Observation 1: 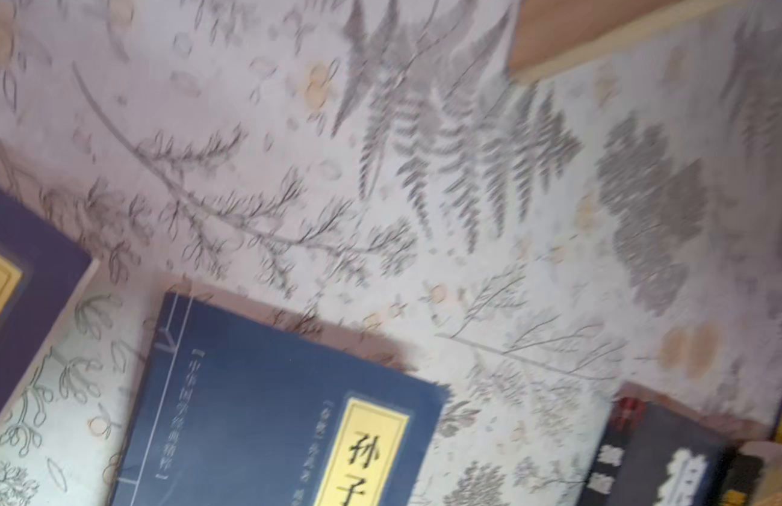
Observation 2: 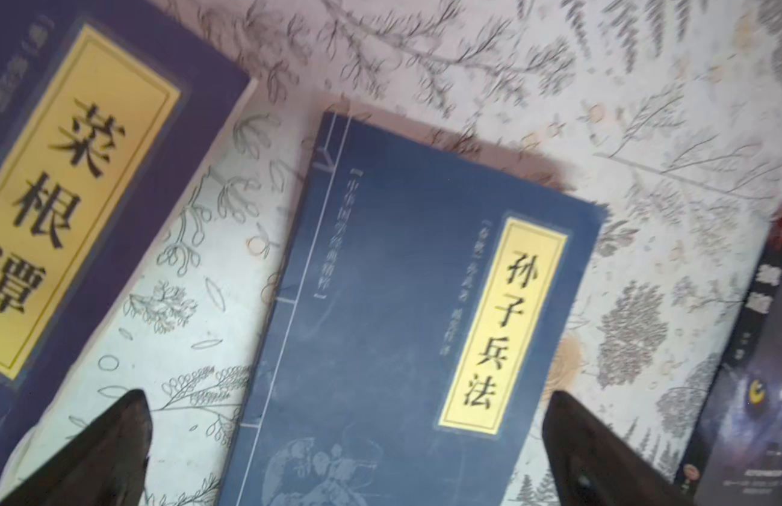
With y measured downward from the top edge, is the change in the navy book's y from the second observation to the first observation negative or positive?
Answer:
positive
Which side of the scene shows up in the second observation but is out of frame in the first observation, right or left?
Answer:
left
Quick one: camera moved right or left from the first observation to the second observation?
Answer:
left
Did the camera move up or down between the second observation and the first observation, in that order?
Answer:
up
